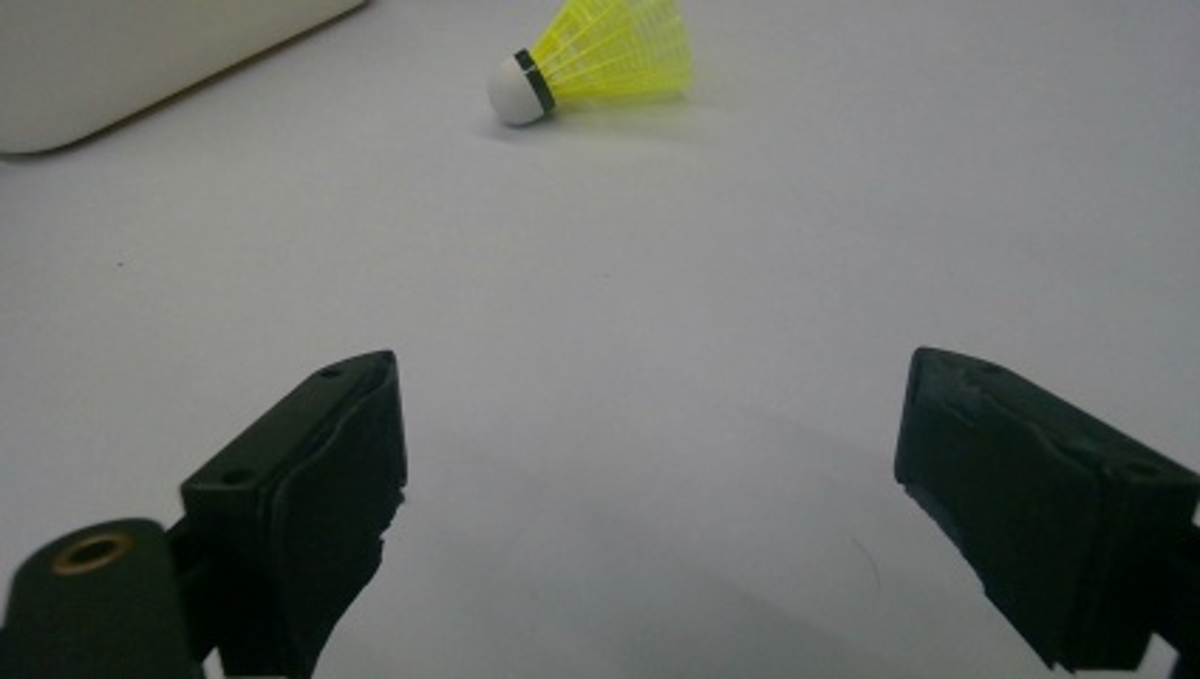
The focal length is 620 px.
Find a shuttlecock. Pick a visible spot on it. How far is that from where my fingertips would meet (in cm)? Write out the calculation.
Where the fingertips would meet: pixel (647, 375), depth ≈ 11.2 cm
Shuttlecock: pixel (609, 52), depth ≈ 24.9 cm
Ahead = object depth - fingertip depth = 24.9 - 11.2 = 13.7 cm
Right of the fingertips ≈ -0.4 cm
Down from the fingertips ≈ -12.3 cm
Straight-line distance = √(ahead² + right² + down²) = √(13.7² + (-0.4)² + (-12.3)²) = 18.4 cm
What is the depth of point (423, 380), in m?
0.171
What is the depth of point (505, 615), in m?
0.125
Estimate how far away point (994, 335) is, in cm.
16.6
